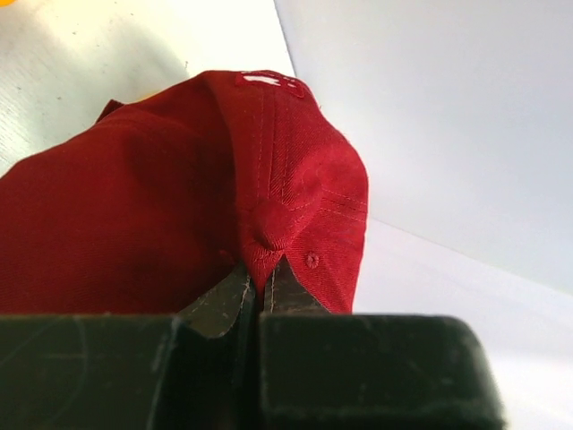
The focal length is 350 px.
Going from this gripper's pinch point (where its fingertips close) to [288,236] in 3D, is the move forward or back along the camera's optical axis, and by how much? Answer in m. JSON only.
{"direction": "back", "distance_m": 0.028}

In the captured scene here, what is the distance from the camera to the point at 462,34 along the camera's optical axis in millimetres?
432

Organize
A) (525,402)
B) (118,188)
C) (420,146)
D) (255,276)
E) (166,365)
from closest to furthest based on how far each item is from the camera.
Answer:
(166,365) < (255,276) < (118,188) < (420,146) < (525,402)

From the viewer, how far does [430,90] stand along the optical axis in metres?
0.526

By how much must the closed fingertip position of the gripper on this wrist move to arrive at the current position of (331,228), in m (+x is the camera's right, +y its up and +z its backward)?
(0.029, 0.012, -0.012)

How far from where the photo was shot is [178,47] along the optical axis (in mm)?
429

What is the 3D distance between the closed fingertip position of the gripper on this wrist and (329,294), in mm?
31

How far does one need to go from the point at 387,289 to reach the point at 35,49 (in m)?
0.826

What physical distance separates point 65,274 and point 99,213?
0.028 m

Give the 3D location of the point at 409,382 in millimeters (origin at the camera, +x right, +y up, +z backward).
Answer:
(11, -14, -30)

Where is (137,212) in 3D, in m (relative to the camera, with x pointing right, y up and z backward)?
(-0.061, 0.002, -0.151)

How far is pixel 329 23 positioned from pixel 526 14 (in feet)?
0.833

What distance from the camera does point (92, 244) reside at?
0.141 meters

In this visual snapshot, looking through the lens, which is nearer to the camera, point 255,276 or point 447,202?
point 255,276

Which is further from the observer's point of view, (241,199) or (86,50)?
(86,50)

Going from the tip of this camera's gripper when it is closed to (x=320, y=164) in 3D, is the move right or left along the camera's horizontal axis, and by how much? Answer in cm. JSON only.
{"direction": "right", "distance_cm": 2.2}

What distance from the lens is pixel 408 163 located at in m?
0.699

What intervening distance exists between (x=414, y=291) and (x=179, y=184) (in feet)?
2.713

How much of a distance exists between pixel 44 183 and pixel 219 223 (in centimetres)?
7.9

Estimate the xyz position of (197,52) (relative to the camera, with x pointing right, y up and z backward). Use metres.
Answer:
(-0.107, 0.216, -0.456)

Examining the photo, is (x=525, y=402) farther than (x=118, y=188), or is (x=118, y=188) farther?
(x=525, y=402)

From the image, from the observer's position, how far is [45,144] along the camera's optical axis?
0.345 m

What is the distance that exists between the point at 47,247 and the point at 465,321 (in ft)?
2.881

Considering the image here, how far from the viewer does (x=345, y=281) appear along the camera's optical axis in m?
0.165

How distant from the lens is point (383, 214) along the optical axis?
0.936 meters

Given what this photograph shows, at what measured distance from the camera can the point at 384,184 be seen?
814 mm

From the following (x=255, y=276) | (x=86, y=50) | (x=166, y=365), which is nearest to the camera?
(x=166, y=365)
